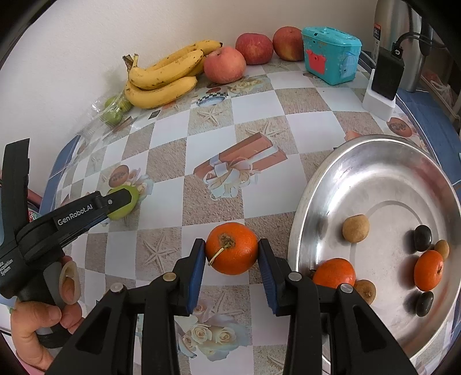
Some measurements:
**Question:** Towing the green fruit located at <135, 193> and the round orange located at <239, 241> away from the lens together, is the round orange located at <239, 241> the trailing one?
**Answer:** yes

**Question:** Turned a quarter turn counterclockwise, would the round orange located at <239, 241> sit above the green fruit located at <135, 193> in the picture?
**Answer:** yes

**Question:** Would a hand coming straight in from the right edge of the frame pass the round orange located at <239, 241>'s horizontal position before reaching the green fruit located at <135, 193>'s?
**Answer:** yes

